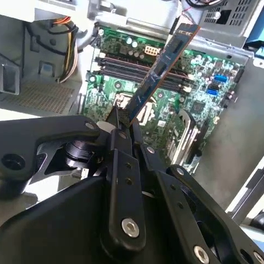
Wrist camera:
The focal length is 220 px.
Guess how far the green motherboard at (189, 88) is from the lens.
35.6 cm

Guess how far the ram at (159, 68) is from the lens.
14.7 cm

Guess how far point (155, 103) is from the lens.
37.9 cm

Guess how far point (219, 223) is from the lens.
9.1 cm

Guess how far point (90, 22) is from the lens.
21.4 cm

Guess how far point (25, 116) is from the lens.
22.6 cm

